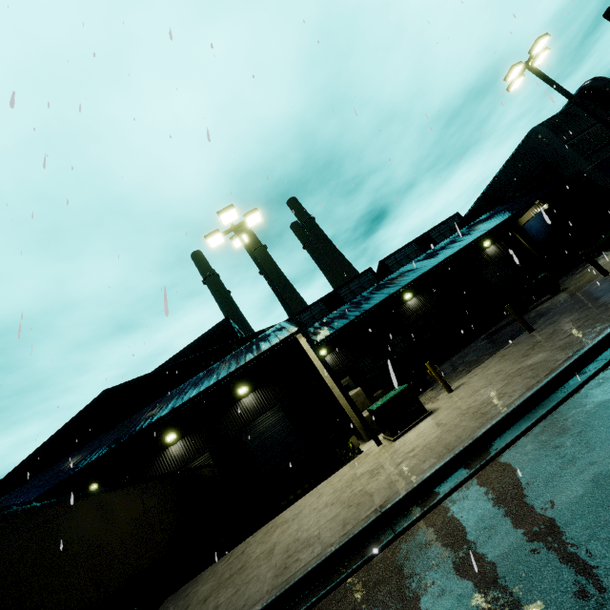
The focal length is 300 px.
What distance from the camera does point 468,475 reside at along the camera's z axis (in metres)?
5.03

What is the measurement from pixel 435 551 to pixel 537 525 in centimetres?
133

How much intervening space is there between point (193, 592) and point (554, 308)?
16261 mm

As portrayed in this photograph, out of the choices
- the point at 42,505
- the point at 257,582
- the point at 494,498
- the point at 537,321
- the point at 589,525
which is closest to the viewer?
the point at 589,525

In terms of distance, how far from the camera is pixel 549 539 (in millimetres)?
3033

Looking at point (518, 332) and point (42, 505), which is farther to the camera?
point (518, 332)

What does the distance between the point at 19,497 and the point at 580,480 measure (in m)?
21.4

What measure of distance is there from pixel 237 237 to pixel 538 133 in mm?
25885

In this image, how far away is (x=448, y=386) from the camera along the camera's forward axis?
400 inches

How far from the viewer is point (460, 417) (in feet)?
23.6

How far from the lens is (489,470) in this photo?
4891 millimetres

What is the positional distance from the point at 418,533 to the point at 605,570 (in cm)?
256

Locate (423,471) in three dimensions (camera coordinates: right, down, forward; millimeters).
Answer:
(2207, 3093, 5672)

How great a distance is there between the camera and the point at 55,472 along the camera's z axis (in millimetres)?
15430

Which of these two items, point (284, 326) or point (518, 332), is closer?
point (518, 332)

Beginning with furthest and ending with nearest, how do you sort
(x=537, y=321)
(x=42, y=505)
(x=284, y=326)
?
(x=284, y=326) → (x=537, y=321) → (x=42, y=505)

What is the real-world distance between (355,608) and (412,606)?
3.19 feet

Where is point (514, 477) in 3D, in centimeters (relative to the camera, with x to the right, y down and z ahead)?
(297, 244, 432)

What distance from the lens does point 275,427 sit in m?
18.8

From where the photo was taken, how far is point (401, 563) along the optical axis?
163 inches

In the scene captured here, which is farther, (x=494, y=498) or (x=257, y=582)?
(x=257, y=582)

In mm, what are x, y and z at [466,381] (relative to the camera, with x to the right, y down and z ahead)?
(5396, 2563, 10188)

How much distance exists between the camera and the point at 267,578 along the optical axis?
5.84m
